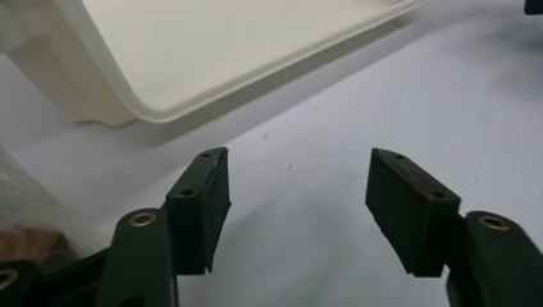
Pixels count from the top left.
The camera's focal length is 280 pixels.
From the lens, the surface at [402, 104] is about 16.5 centimetres away.
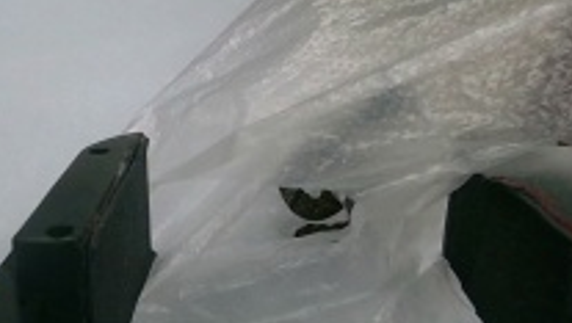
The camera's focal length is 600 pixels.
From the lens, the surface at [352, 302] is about 10.6 centimetres away.
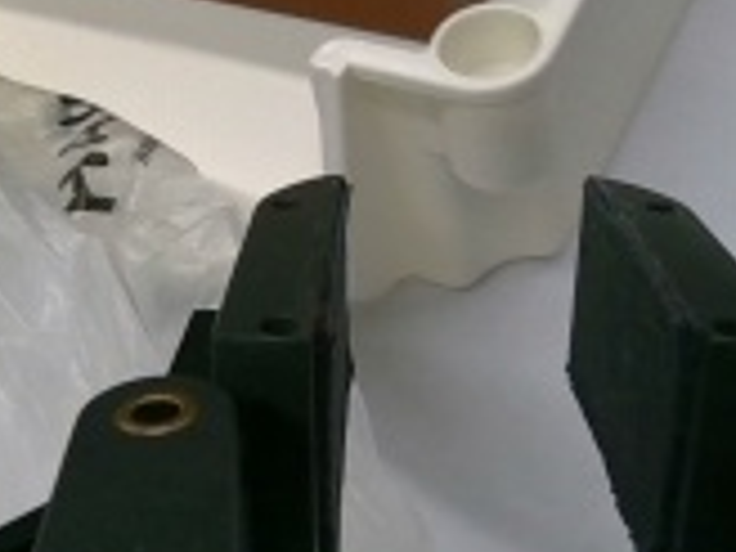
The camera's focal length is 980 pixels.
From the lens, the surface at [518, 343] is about 20.5 centimetres away.
